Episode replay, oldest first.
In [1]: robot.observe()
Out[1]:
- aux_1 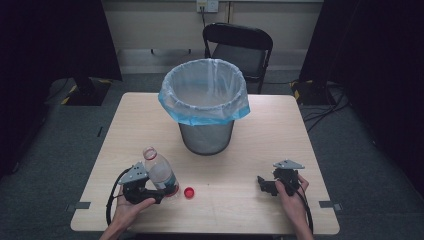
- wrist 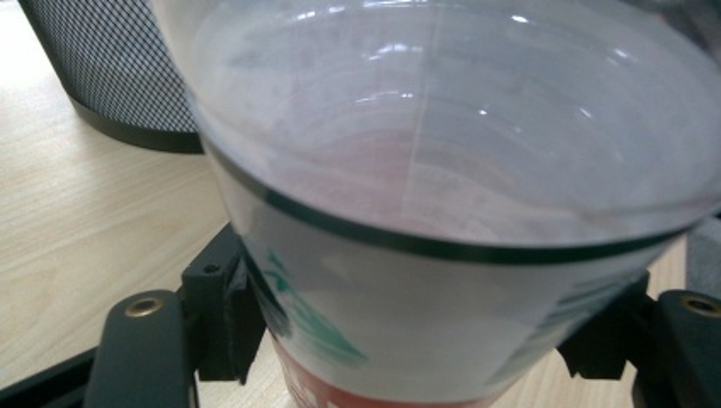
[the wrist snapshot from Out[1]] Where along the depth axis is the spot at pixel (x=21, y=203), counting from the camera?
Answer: About 7 inches from the camera.
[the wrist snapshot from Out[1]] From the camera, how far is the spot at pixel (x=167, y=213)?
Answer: Maybe 8 inches.
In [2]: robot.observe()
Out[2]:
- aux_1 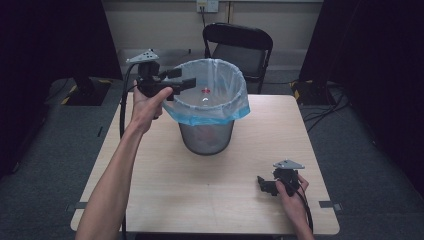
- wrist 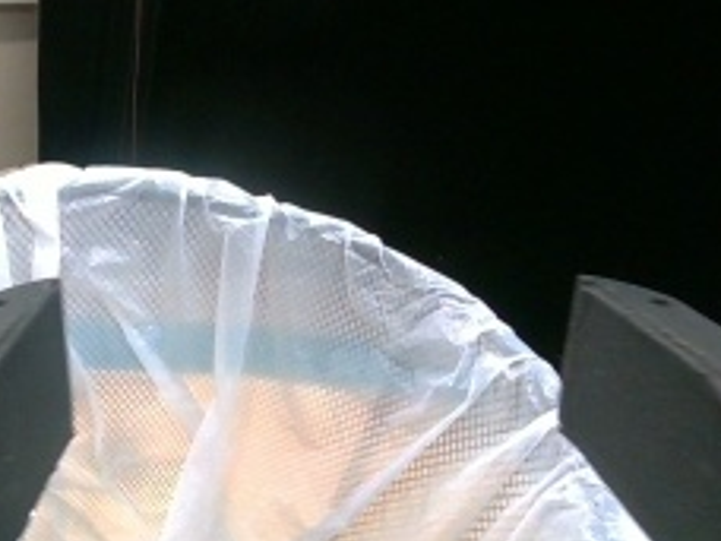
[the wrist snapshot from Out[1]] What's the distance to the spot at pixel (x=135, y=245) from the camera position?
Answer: Maybe 7 inches.
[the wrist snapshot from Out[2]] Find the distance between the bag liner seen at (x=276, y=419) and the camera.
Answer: It's about 12 inches away.
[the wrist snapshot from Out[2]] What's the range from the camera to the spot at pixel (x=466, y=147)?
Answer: 52 inches from the camera.
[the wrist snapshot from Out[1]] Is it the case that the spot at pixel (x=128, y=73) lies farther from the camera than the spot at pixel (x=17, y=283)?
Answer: Yes
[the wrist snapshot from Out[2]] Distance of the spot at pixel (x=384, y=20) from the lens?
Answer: About 52 inches from the camera.
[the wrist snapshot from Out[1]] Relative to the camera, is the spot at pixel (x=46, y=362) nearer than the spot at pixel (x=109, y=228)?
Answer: Yes
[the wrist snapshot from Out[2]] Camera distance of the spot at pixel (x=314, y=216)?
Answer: Close to 11 inches.
